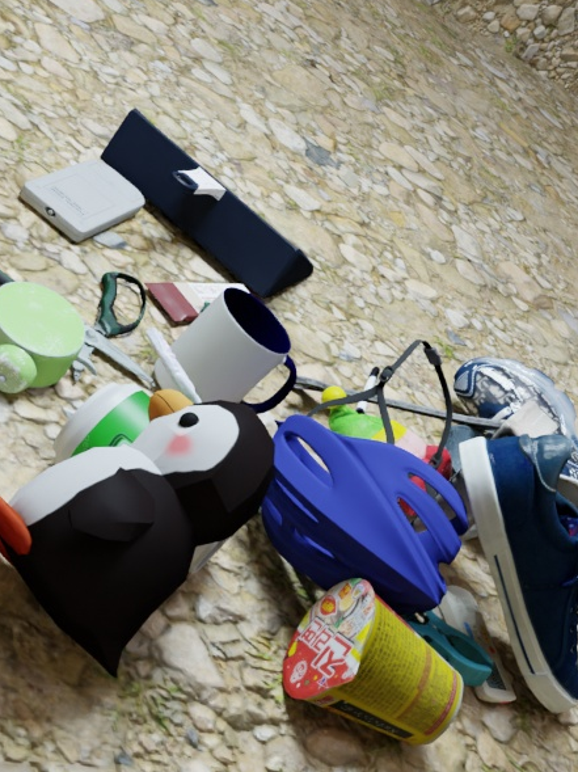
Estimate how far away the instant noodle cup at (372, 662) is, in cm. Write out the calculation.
Edges: (297, 626), (463, 692)
True size parallel to the image plane: about 13.5 cm
Size in pixels = sqrt((463 - 297)^2 + (692 - 626)^2) = 179 px
Focal length: about 1200 px
Distance = focal length * true size / size in pixels = 1200 * 13.5 / 179 = 90.5 cm
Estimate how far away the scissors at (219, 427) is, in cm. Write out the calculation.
Edges: (151, 331), (230, 533)
True size parallel to the image plane: about 17.7 cm
Size in pixels = sqrt((230 - 151)^2 + (533 - 331)^2) = 217 px
Distance = focal length * true size / size in pixels = 1200 * 17.7 / 217 = 97.9 cm
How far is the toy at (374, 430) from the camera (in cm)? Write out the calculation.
Edges: (327, 387), (413, 523)
True size parallel to the image plane: about 15.6 cm
Size in pixels = sqrt((413 - 327)^2 + (523 - 387)^2) = 161 px
Distance = focal length * true size / size in pixels = 1200 * 15.6 / 161 = 116.3 cm
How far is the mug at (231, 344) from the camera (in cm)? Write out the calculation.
Edges: (160, 387), (255, 295)
True size parallel to the image plane: about 11.9 cm
Size in pixels = sqrt((255 - 160)^2 + (387 - 295)^2) = 132 px
Distance = focal length * true size / size in pixels = 1200 * 11.9 / 132 = 108.2 cm
